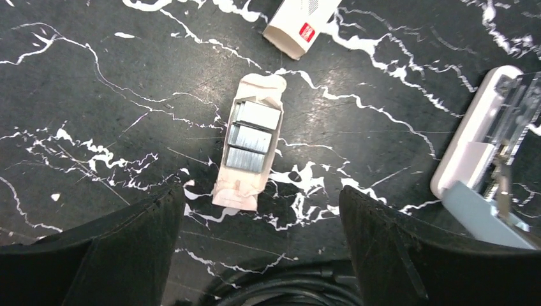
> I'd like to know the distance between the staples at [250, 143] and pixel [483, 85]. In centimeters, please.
17.5
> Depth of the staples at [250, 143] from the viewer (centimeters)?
16.5
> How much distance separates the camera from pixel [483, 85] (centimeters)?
19.7
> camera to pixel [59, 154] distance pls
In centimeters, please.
15.8
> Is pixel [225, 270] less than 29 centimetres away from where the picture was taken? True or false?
true
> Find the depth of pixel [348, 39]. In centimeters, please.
18.0
